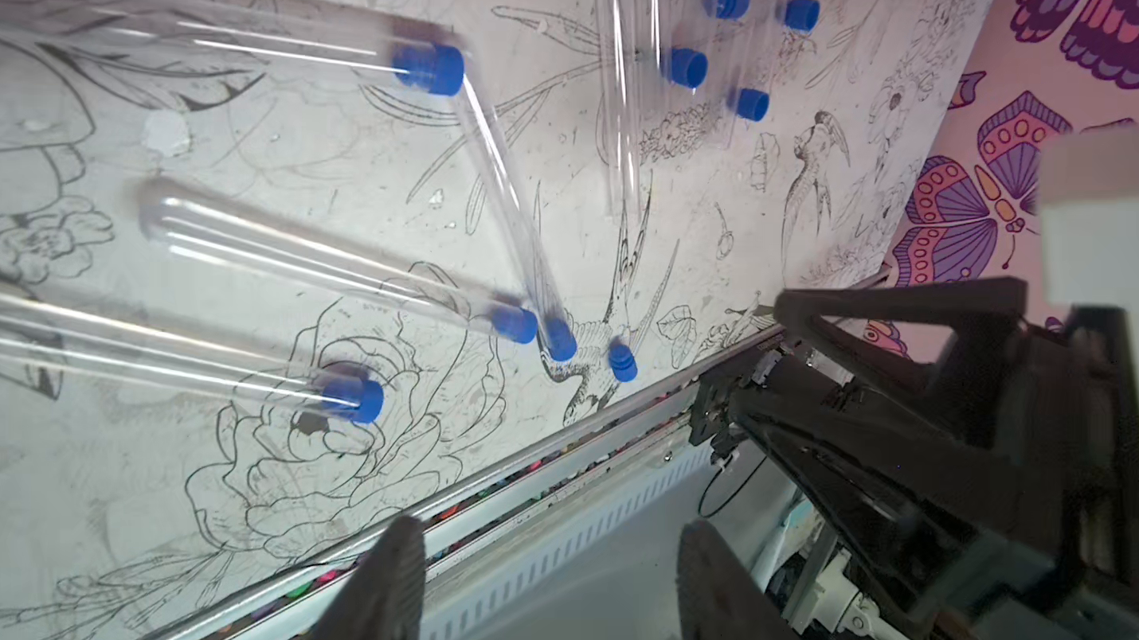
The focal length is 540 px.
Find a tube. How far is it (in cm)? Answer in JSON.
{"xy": [207, 230], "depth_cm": 16.1}
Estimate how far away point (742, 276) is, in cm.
42.0
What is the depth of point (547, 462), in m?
0.34
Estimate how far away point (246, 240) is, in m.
0.17
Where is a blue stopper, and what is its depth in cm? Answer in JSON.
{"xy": [690, 64], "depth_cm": 24.6}
